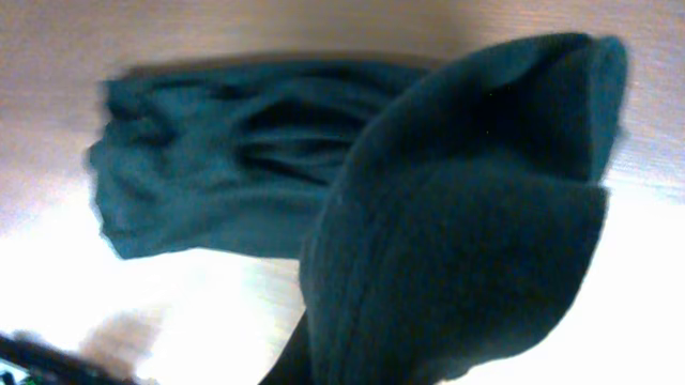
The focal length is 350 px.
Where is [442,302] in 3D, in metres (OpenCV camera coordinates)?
(0.027, 0.029, 0.091)

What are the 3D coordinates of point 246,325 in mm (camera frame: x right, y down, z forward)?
(-89, 129, 332)

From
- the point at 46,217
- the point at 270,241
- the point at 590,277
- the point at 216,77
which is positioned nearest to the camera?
the point at 590,277

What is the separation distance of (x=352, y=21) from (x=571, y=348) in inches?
10.70

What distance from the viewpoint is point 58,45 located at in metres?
0.305

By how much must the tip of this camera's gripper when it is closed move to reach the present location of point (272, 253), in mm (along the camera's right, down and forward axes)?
(-56, 18, 195)

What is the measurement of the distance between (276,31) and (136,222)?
0.669ft

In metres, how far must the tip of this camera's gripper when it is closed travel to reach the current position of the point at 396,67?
0.178

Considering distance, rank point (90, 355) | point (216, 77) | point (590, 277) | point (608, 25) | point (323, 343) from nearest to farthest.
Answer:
point (323, 343) < point (608, 25) < point (590, 277) < point (216, 77) < point (90, 355)

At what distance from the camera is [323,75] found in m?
0.239

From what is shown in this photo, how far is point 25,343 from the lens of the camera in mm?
466

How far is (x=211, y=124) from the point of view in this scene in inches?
10.16

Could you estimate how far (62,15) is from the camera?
0.968 ft

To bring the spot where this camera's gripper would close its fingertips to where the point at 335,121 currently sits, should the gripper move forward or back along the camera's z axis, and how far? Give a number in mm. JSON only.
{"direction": "forward", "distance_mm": 143}

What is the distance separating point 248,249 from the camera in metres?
0.295

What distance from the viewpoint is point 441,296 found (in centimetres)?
9.1

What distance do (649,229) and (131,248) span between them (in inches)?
15.63

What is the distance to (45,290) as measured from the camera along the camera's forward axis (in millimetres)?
417

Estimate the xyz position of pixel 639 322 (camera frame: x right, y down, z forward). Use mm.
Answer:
(196, 86, 225)

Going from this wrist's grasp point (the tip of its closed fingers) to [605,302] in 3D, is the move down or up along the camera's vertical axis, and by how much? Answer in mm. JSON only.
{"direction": "down", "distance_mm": 39}

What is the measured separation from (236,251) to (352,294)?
23.3cm

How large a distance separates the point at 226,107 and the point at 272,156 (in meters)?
0.049

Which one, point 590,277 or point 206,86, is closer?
point 590,277

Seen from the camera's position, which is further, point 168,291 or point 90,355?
point 90,355

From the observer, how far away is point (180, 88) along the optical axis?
26.5 centimetres

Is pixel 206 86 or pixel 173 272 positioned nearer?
pixel 206 86

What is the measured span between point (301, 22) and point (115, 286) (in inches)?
13.36
